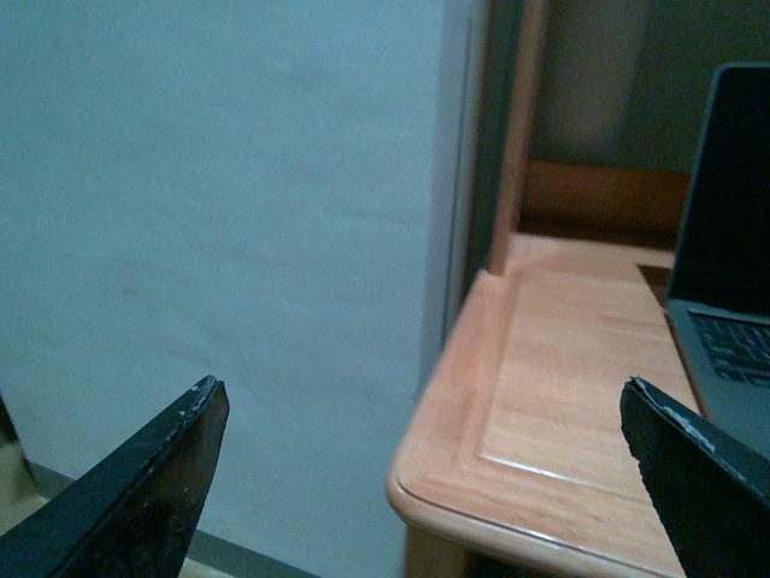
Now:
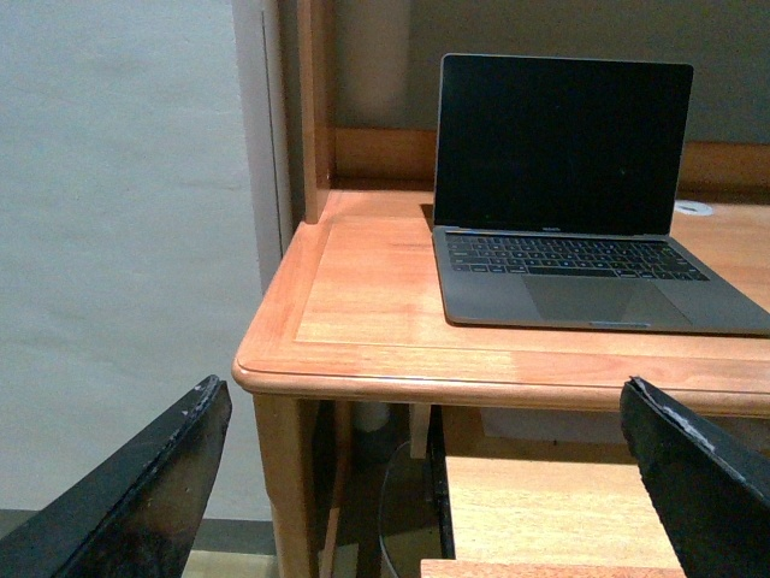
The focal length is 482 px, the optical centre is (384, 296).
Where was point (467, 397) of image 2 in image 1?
out of view
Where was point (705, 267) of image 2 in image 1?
out of view
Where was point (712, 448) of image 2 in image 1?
on the gripper
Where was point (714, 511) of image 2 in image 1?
on the gripper
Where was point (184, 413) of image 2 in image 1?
on the gripper
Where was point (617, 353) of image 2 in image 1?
out of view
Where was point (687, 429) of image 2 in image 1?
on the gripper
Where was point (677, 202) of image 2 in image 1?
out of view
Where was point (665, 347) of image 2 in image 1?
out of view
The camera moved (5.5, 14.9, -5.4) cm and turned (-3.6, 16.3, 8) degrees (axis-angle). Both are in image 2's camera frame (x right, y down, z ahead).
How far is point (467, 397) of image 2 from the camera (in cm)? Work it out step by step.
In image 1: out of view, so can't triangulate
Depth by eye ≈ 34.6 cm
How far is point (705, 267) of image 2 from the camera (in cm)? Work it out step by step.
In image 1: out of view, so can't triangulate
Depth by eye ≈ 50.9 cm
